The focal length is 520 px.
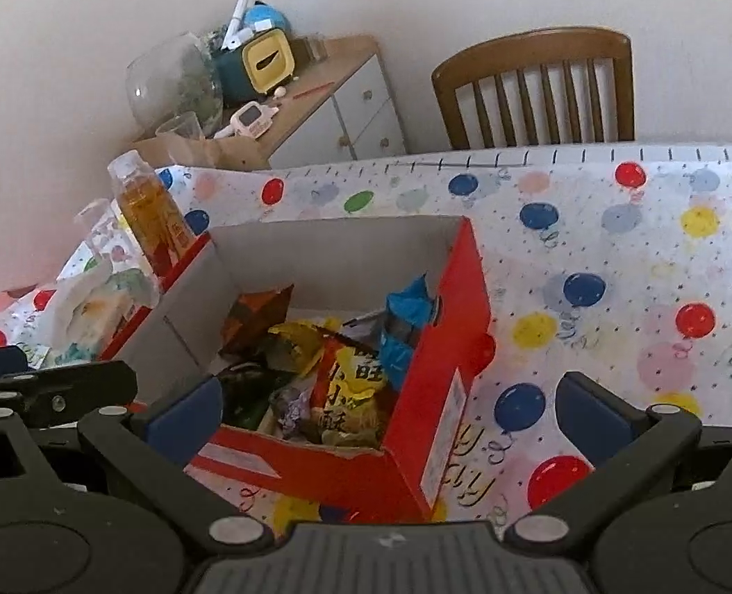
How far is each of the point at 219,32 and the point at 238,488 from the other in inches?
44.16

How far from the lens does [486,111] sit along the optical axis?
3.478 ft

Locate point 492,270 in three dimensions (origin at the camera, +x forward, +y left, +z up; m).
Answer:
(0.489, -0.121, 0.025)

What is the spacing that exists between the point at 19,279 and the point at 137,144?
35.1cm

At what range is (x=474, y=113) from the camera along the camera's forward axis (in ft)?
3.499

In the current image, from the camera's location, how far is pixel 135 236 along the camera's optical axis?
60.0 cm

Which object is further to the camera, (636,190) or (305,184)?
(305,184)

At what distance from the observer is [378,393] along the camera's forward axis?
348 millimetres

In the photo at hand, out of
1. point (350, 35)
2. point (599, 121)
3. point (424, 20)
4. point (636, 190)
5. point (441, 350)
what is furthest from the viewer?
point (350, 35)

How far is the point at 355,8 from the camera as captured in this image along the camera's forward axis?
3.828 feet

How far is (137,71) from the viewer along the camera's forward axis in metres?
0.865

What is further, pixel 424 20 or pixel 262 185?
pixel 424 20

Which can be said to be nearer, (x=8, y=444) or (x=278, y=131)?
(x=8, y=444)

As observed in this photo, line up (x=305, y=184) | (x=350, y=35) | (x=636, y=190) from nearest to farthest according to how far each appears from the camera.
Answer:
1. (x=636, y=190)
2. (x=305, y=184)
3. (x=350, y=35)

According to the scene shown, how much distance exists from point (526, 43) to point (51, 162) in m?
0.962

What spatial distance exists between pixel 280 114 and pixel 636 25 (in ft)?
2.699

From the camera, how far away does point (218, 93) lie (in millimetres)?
1020

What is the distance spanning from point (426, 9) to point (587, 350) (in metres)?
1.031

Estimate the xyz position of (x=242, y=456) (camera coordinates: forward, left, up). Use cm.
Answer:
(33.4, 8.3, -10.8)

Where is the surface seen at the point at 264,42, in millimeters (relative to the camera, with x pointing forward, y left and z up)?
(1065, 235, 572)

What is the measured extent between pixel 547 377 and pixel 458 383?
0.244ft

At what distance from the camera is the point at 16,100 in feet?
2.356

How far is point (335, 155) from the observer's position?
1.051 meters
